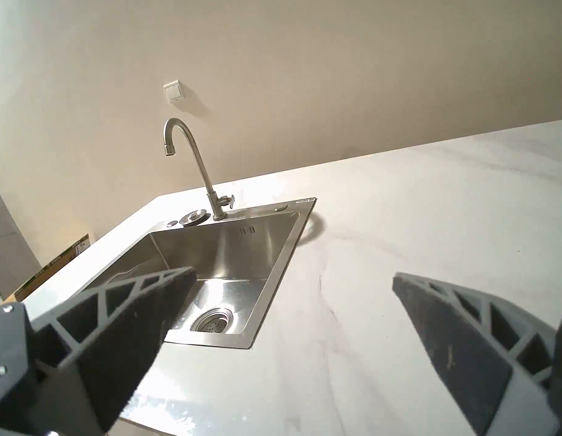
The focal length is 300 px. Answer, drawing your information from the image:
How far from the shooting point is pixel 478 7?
2.690ft

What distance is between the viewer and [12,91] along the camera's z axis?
146.3cm

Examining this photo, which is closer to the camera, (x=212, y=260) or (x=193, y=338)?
(x=193, y=338)

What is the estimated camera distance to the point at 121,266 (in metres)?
0.797

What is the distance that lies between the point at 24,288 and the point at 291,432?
1.798 meters

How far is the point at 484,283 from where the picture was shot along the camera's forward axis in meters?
0.359

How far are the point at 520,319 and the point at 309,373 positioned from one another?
312mm

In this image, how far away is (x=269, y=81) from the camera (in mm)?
1127

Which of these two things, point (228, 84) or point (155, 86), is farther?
point (155, 86)

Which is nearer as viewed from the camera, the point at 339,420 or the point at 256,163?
the point at 339,420

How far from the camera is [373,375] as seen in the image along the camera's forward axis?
309 millimetres

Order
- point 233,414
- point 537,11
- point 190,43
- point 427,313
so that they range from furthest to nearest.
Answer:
point 190,43
point 537,11
point 233,414
point 427,313

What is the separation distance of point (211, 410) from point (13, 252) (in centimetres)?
293.4

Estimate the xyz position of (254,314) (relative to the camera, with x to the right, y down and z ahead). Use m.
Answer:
(-0.040, 0.145, 0.449)

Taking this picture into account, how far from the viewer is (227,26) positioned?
1.058 m

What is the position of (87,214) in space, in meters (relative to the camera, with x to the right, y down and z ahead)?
(-1.183, -0.007, 1.755)

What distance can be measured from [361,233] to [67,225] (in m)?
2.029

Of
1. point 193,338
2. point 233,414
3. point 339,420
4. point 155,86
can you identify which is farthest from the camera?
point 155,86

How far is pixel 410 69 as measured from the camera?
0.984m

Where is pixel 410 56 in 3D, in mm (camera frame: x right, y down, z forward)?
(460, -570, 963)

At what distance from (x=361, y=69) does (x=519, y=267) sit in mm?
908

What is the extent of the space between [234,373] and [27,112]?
198.2cm

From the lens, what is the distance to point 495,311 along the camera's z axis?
0.239 feet
